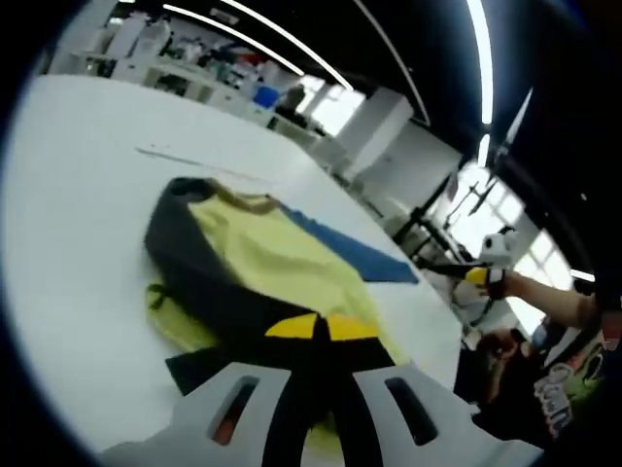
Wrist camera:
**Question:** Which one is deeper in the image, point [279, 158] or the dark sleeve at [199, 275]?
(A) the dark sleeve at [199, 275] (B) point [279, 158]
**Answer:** B

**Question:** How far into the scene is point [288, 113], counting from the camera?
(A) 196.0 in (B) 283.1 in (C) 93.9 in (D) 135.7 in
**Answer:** C

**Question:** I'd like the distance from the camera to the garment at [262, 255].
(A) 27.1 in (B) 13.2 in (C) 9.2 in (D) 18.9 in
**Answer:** C

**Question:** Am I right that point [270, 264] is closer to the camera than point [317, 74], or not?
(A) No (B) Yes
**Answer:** B

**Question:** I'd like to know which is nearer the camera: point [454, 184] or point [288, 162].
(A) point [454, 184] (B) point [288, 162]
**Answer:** B

